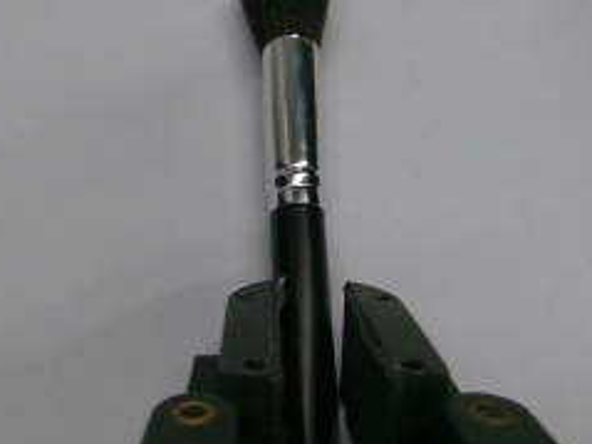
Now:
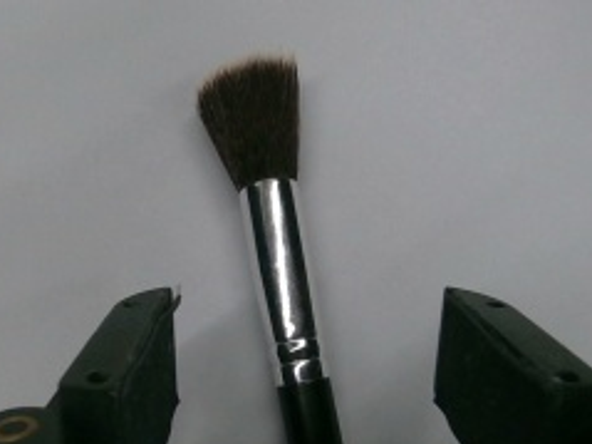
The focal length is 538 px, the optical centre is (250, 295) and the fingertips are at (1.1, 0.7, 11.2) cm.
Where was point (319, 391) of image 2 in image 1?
[311, 214]
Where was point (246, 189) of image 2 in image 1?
[270, 45]
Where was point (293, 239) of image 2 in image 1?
[308, 87]
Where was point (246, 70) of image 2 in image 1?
out of view
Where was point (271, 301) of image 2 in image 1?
[277, 131]
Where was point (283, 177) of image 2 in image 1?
[307, 38]
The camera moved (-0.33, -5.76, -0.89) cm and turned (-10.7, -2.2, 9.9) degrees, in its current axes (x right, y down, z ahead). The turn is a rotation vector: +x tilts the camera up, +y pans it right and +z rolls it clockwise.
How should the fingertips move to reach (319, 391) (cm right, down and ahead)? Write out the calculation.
In image 1: (311, 214)
Lens distortion: small
With the camera's turn undone = (311, 214) rotated by (10.7, 2.2, -9.9) degrees = (311, 95)
Disparity in y = 95 - 391 = -296 px
Pixels from centre = 95 - 295 = -200 px
Depth = (focal length · move down - pixels from centre · move ahead) / disparity = (538 · (-5.76) - (-200) · (-0.89)) / (-296) = (-3098.88 - 178) / (-296) = -3276.88 / (-296) = 11.1 cm
Right of the camera = (x - centre x) · depth / focal length = (319 - 250) · 11.1 / 538 = 1.4 cm
Down from the camera = (y - centre y) · depth / focal length = (391 - 295) · 11.1 / 538 = 2.0 cm
From the fingertips = (right, down, depth) - fingertips = (1.4, 2.0, 11.1) - (1.1, 0.7, 11.2) = (0.3, 1.3, -0.1) cm
Would the fingertips close on that exact spot? maybe
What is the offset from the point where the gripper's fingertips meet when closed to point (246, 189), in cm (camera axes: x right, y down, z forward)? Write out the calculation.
In image 1: (270, 45)
Lens distortion: small
With the camera's turn undone = (270, 45) rotated by (10.7, 2.2, -9.9) degrees = (236, -92)
Disparity in y = -92 - 189 = -281 px
Pixels from centre = -92 - 295 = -387 px
Depth = (focal length · move down - pixels from centre · move ahead) / disparity = (538 · (-5.76) - (-387) · (-0.89)) / (-281) = (-3098.88 - 344.43) / (-281) = -3443.31 / (-281) = 12.3 cm
Right of the camera = (x - centre x) · depth / focal length = (246 - 250) · 12.3 / 538 = -0.1 cm
Down from the camera = (y - centre y) · depth / focal length = (189 - 295) · 12.3 / 538 = -2.4 cm
From the fingertips = (right, down, depth) - fingertips = (-0.1, -2.4, 12.3) - (1.1, 0.7, 11.2) = (-1.2, -3.1, 1.1) cm
Would the fingertips close on that exact spot? no
